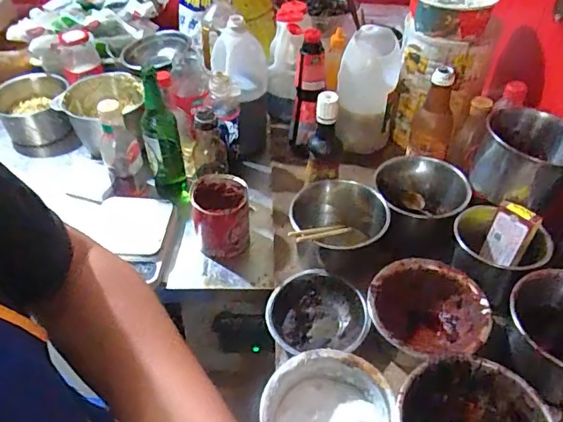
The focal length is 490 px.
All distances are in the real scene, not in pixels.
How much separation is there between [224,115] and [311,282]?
1.177 ft

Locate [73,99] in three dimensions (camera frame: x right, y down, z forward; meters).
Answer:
(-0.447, -0.241, 1.031)

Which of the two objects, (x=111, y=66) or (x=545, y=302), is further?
(x=111, y=66)

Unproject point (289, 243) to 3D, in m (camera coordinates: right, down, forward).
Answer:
(0.014, 0.058, 0.877)

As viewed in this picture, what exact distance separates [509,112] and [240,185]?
47.2 centimetres

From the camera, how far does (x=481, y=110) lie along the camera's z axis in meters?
0.839

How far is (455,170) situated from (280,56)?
46.5cm

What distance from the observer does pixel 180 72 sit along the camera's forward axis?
3.324 ft

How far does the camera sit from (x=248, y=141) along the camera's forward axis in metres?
1.221

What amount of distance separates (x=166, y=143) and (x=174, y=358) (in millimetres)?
622

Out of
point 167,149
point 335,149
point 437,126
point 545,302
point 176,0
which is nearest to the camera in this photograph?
point 545,302

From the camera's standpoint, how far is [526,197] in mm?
789

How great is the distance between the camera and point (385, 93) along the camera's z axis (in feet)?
3.256

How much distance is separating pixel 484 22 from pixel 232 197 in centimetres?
56.0

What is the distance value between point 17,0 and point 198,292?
101.6 cm

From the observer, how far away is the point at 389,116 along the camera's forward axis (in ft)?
3.317

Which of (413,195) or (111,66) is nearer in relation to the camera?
(413,195)

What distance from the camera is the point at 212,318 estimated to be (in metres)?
0.932

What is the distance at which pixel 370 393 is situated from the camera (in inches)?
25.26

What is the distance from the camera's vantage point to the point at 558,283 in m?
0.706

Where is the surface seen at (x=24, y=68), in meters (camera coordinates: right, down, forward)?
(-0.620, -0.343, 1.151)

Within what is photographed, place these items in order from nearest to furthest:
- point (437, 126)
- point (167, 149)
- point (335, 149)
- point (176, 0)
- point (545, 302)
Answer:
1. point (545, 302)
2. point (437, 126)
3. point (167, 149)
4. point (335, 149)
5. point (176, 0)

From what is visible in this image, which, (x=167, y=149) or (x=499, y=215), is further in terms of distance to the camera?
(x=167, y=149)
